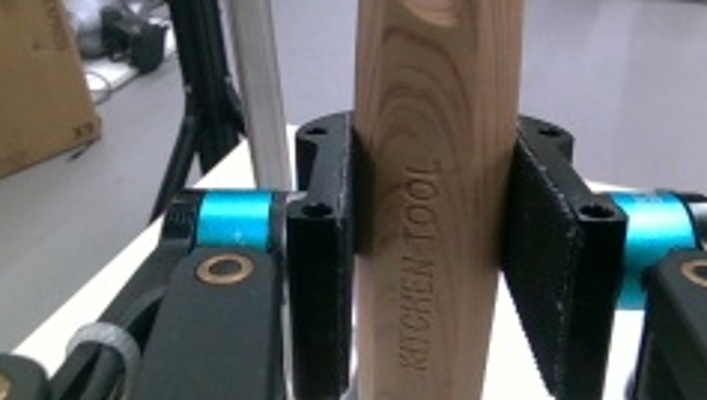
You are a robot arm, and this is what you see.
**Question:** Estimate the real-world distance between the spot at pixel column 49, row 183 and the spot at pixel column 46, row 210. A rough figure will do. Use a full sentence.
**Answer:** The distance from the spot at pixel column 49, row 183 to the spot at pixel column 46, row 210 is 13 centimetres.

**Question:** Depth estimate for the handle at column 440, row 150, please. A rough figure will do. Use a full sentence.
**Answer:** The distance from the camera to the handle at column 440, row 150 is 9 centimetres.

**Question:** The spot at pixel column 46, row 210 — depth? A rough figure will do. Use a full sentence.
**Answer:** The image puts the spot at pixel column 46, row 210 at a depth of 167 centimetres.

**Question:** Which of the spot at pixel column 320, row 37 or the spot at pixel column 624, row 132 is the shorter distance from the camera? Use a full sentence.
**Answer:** From the camera's viewpoint, the closer of the spot at pixel column 320, row 37 and the spot at pixel column 624, row 132 is the spot at pixel column 624, row 132.

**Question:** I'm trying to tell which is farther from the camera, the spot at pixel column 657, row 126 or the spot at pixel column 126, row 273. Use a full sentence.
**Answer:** Comparing how far the spot at pixel column 657, row 126 and the spot at pixel column 126, row 273 are from the camera, the farther is the spot at pixel column 657, row 126.

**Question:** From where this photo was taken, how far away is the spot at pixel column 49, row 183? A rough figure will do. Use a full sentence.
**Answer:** The z-distance from the camera to the spot at pixel column 49, row 183 is 178 centimetres.

